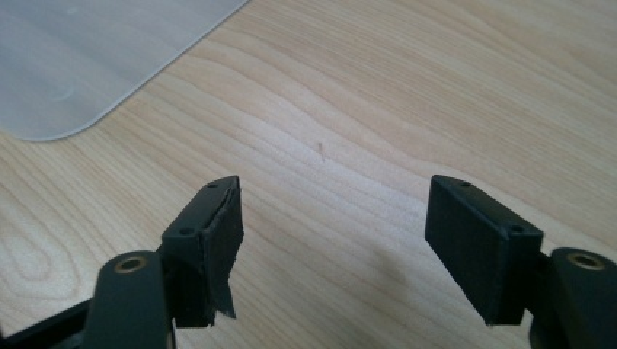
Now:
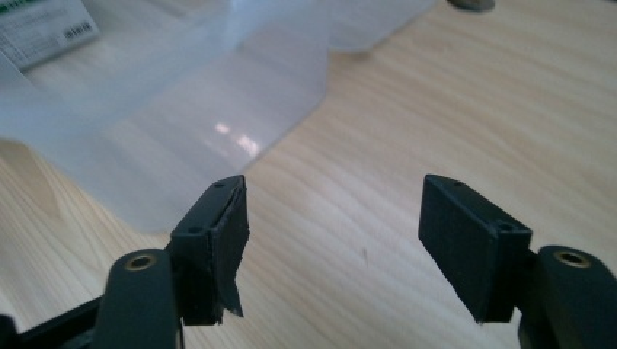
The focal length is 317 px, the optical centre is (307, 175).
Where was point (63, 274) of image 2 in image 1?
out of view
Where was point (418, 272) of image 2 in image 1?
[385, 164]
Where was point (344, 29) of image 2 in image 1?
out of view
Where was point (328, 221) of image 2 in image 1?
[275, 116]
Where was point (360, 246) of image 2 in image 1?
[315, 140]
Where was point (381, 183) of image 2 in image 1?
[340, 72]
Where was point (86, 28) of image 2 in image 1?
out of view
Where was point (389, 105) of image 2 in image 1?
out of view
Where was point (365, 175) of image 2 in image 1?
[321, 63]
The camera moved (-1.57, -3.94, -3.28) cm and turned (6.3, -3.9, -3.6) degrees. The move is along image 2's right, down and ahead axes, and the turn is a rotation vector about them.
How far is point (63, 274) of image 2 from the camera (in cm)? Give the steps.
Match in image 1: out of view, so can't triangulate
Depth: about 17.0 cm
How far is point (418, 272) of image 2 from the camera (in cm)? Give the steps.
Match in image 1: (385, 164)
Lens distortion: small
Corrected for the turn = (385, 164) rotated by (-6.3, 3.9, 3.6) degrees = (408, 205)
Disparity in y = 205 - 272 = -67 px
Pixels from centre = 205 - 175 = 30 px
Depth = (focal length * move down - pixels from centre * move ahead) / disparity = (317 * (-3.94) - 30 * (-3.28)) / (-67) = (-1248.98 - (-98.4)) / (-67) = -1150.58 / (-67) = 17.2 cm
